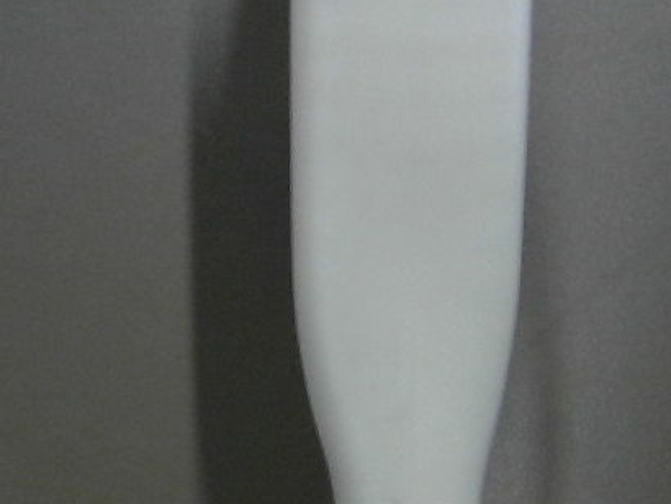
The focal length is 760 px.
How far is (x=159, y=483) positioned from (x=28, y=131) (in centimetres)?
9.9

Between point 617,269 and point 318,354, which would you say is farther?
point 617,269

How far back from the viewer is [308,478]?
0.20 m

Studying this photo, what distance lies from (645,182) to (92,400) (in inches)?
6.25

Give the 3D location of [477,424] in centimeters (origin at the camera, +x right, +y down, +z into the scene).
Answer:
(2.2, 2.7, 11.9)

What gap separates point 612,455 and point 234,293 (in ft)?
0.36

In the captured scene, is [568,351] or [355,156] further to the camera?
[568,351]

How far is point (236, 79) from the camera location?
7.79 inches

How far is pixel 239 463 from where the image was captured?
203 mm

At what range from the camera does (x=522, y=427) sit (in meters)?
0.21

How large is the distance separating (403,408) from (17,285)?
0.412ft

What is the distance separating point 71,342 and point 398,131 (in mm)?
123

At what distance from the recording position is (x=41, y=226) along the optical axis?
19.8cm

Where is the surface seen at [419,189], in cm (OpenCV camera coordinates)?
(1.3, -1.0, 11.5)

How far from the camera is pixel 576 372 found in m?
0.21

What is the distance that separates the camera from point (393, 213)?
0.378ft

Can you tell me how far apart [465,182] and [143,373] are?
118mm

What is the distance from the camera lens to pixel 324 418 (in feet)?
0.39

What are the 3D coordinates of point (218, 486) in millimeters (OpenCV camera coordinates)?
(-31, 62, 203)

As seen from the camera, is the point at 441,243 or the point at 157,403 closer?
the point at 441,243

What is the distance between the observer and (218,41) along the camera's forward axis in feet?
0.65
